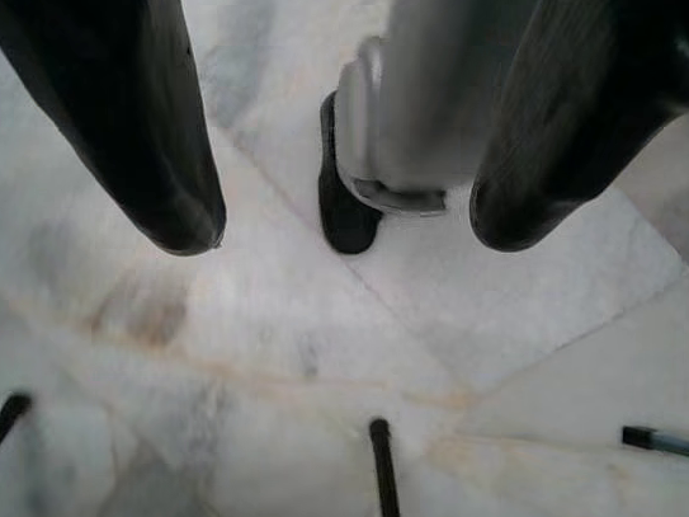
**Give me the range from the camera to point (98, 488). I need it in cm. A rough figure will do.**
Close to 57 cm.

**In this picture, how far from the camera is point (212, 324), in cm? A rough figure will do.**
Point (212, 324) sits about 59 cm away.

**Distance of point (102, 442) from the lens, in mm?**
Its depth is about 573 mm.

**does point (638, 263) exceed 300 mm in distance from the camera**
Yes.

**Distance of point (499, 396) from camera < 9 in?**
No.

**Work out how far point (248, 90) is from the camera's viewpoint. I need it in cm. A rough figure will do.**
59 cm from the camera.

